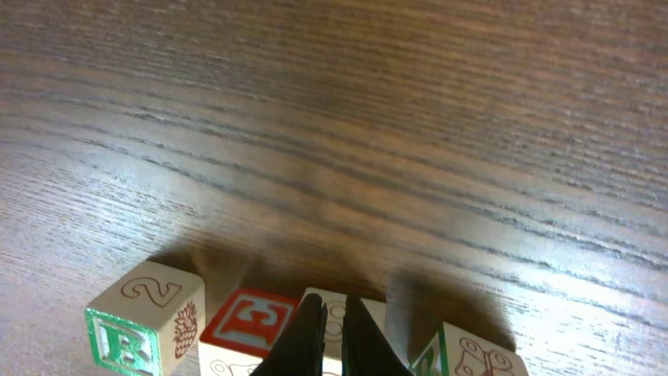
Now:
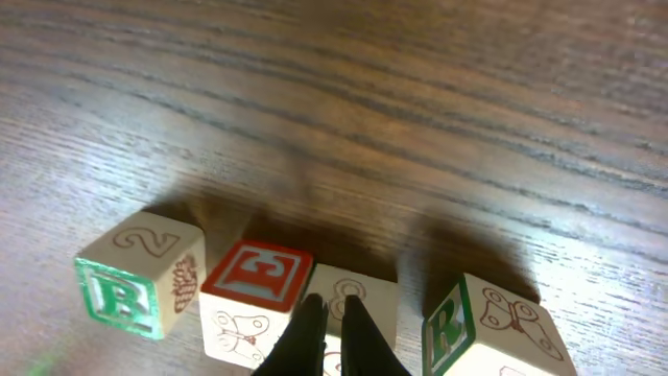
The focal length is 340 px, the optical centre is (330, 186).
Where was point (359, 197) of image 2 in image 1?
[346, 253]
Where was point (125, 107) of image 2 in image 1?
[137, 169]
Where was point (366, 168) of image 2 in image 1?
[351, 227]
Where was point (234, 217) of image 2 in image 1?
[232, 268]
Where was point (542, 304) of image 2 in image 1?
[517, 352]
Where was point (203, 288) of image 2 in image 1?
[201, 338]
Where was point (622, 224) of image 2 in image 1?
[582, 279]
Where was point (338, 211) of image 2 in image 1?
[327, 264]
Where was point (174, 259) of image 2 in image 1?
[177, 309]
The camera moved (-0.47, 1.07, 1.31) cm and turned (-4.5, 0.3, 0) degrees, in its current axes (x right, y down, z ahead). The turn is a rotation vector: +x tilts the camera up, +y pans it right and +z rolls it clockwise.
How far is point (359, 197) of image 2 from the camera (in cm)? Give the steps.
In image 1: (346, 253)
Lens distortion: small
Corrected for the turn = (346, 253) rotated by (4.5, -0.3, 0) degrees = (344, 226)
Parallax in y = 226 - 197 = 29 px
Pixels from centre = 226 - 186 = 40 px
Depth = (focal length × move down - pixels from centre × move ahead) / parallax = (340 × 1.07 - 40 × 1.31) / 29 = (363.8 - 52.4) / 29 = 311.4 / 29 = 10.7 cm
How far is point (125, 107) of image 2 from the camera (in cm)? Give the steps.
In image 1: (137, 169)
Lens distortion: small
Corrected for the turn = (137, 169) rotated by (4.5, -0.3, 0) degrees = (133, 142)
Parallax in y = 142 - 107 = 35 px
Pixels from centre = 142 - 186 = -44 px
Depth = (focal length × move down - pixels from centre × move ahead) / parallax = (340 × 1.07 - (-44) × 1.31) / 35 = (363.8 - (-57.64)) / 35 = 421.44 / 35 = 12.0 cm
